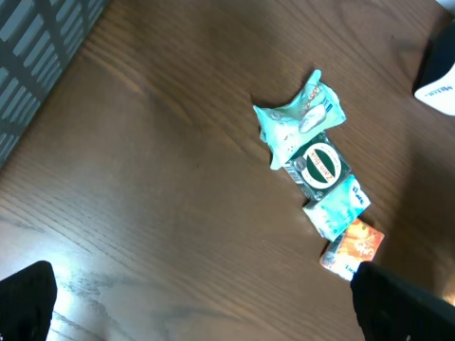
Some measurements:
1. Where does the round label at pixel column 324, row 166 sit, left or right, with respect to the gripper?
Right.
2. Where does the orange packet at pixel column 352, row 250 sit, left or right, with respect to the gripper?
Right.
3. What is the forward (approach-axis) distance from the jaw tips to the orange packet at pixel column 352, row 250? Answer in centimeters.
22.9 cm.
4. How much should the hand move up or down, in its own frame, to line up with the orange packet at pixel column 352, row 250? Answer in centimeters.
Down by 18.4 cm.
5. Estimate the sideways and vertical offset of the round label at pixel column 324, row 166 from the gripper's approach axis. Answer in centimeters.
Right by 15.1 cm, down by 8.8 cm.
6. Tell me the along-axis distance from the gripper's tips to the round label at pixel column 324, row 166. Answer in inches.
10.7 in.
